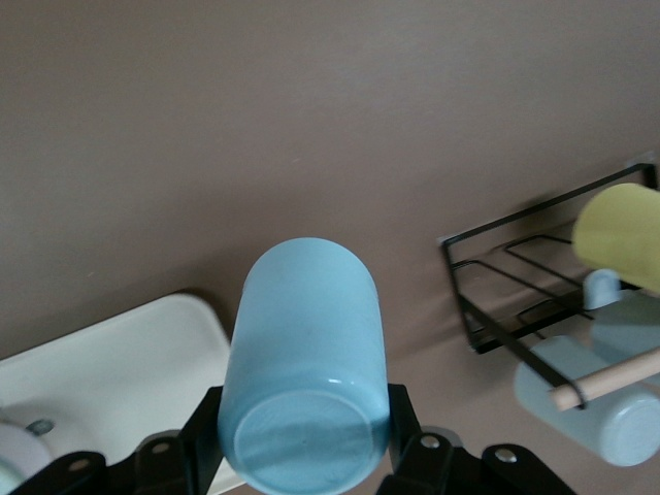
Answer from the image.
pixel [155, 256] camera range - 36 cm.
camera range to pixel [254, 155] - 35 cm.
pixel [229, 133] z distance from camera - 34 cm.
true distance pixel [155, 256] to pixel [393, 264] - 22 cm.
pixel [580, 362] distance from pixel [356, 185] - 24 cm.
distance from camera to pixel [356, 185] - 37 cm.
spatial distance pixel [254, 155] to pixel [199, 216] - 7 cm.
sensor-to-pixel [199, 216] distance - 36 cm.
